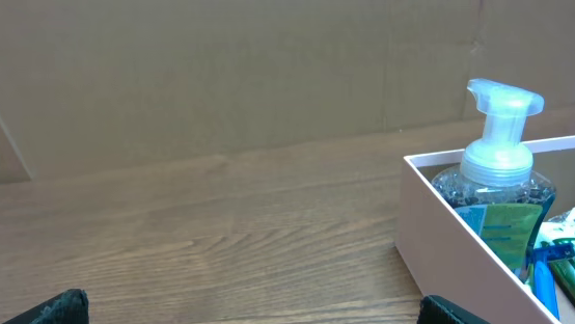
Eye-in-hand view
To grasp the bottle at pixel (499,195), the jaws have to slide right.
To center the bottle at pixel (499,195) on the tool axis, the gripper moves 0.168 m to the right and 0.033 m down.
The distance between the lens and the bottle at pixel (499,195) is 0.228 m.
